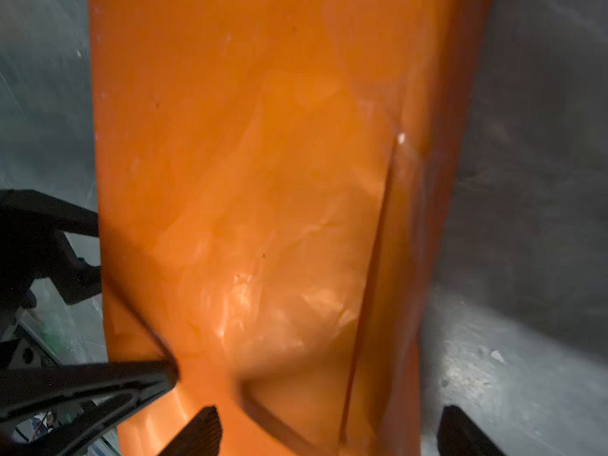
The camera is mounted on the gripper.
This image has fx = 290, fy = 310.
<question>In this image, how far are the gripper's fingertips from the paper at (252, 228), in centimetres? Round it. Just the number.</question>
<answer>6</answer>
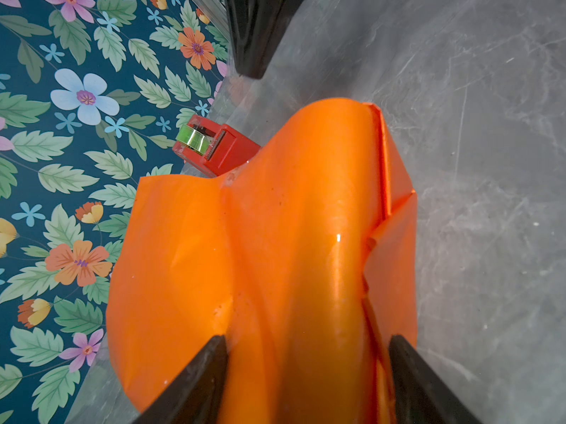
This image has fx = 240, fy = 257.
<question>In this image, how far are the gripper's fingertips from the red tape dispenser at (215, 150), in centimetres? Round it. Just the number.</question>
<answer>20</answer>
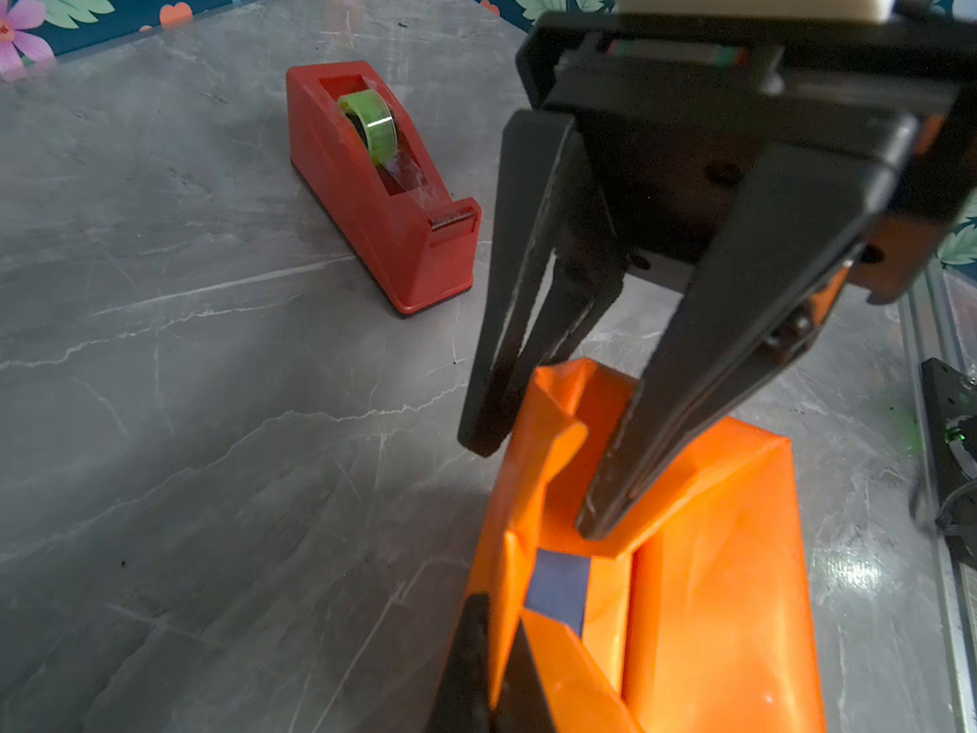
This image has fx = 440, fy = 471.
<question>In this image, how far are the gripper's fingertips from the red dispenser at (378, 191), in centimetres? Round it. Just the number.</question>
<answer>24</answer>
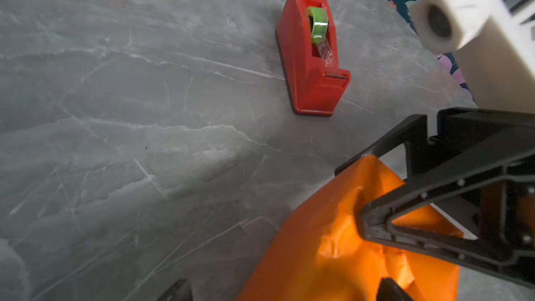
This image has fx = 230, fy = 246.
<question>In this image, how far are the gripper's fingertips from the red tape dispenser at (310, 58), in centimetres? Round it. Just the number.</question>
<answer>26</answer>
